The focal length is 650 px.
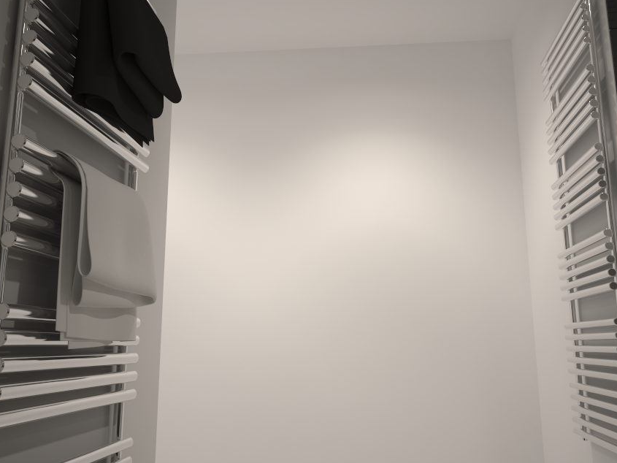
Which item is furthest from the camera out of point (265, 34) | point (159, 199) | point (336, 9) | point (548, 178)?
point (265, 34)

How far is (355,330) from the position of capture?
2.82 metres

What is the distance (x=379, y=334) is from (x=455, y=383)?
1.24ft

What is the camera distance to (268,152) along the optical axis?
3003 mm

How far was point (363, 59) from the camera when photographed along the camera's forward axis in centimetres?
303

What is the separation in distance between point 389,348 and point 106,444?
168 centimetres

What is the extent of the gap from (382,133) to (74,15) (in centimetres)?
195

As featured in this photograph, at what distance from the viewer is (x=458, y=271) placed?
281 cm

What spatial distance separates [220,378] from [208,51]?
153 centimetres

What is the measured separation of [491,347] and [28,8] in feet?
7.53

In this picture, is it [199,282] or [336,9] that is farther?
[199,282]

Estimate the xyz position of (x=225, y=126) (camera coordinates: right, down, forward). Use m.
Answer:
(-0.39, -0.50, 3.05)

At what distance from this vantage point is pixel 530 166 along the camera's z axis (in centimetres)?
268

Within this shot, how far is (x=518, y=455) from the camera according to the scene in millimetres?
2659

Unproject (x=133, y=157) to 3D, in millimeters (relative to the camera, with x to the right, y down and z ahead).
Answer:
(-351, -149, 1304)

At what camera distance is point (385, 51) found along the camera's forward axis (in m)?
3.02

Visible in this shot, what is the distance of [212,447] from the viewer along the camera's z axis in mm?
2808

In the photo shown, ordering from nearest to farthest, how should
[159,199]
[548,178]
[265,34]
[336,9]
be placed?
[159,199]
[548,178]
[336,9]
[265,34]

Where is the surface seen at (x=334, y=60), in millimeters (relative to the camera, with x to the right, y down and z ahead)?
(122, -816, 3044)

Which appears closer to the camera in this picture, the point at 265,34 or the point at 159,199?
the point at 159,199

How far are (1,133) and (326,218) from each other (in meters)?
2.05

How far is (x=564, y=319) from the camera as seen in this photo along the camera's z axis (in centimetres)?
226

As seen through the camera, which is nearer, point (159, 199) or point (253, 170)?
point (159, 199)
